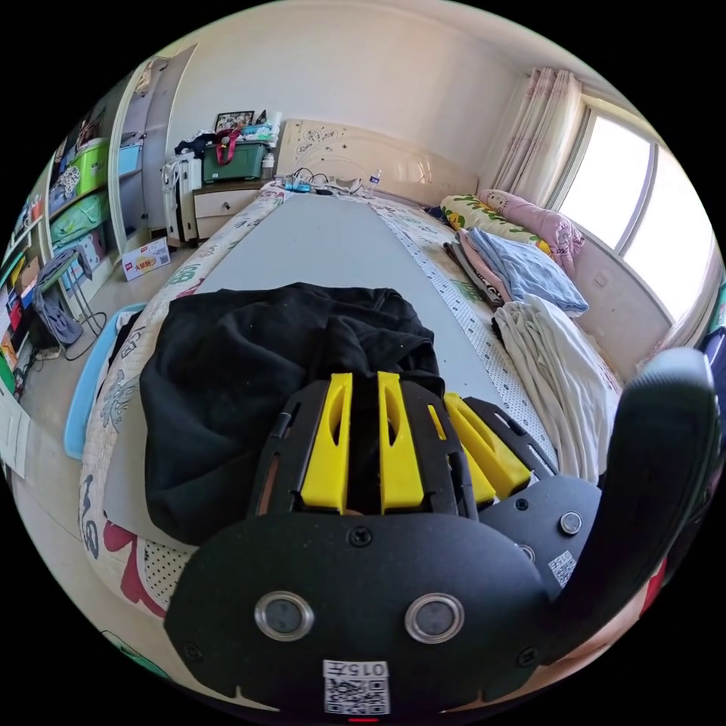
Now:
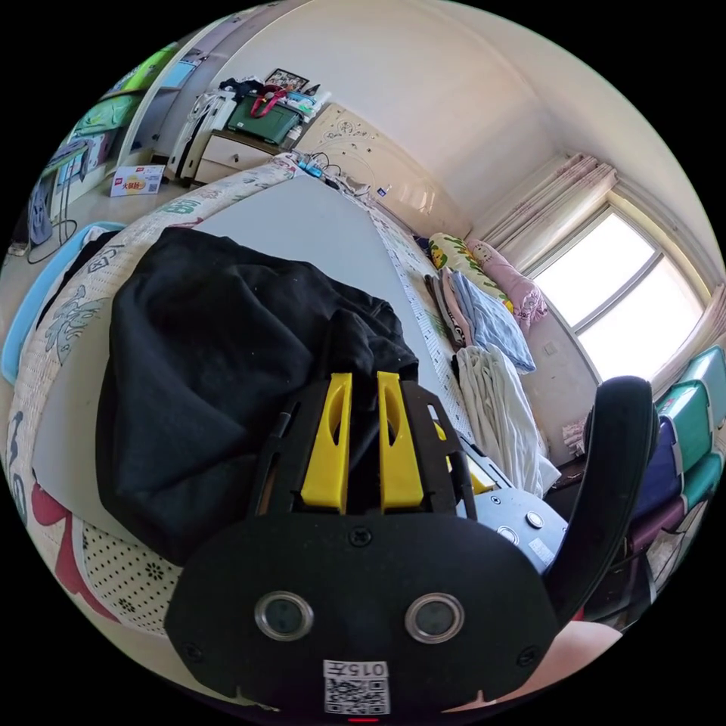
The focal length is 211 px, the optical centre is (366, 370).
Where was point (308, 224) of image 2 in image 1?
[305, 241]
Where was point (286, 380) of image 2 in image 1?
[279, 397]
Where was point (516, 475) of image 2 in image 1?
[586, 437]
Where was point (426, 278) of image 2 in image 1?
[445, 246]
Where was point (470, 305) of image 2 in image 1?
[498, 259]
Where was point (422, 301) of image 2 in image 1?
[445, 271]
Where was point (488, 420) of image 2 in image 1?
[545, 381]
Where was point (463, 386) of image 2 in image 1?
[510, 349]
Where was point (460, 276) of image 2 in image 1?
[477, 232]
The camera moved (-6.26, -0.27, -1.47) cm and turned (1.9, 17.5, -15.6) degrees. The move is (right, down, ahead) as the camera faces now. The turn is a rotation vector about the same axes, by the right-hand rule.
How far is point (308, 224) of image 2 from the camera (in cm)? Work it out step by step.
Same point in image 1: (305, 241)
Lens distortion: too large to triangulate
Depth by eye ≈ 47.4 cm
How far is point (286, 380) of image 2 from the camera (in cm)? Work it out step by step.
Same point in image 1: (279, 397)
Lens distortion: small
With the camera's turn undone = (279, 397) rotated by (-1.9, -17.5, 15.6) degrees = (183, 371)
Disparity in x = 183 - 286 = -103 px
Pixels from centre = 183 - 366 = -183 px
Depth = (focal length · move right - pixels from centre · move ahead) / disparity = (211 · (-6.26) - (-183) · (-1.47)) / (-103) = (-1320.86 - 269.01) / (-103) = -1589.87 / (-103) = 15.4 cm
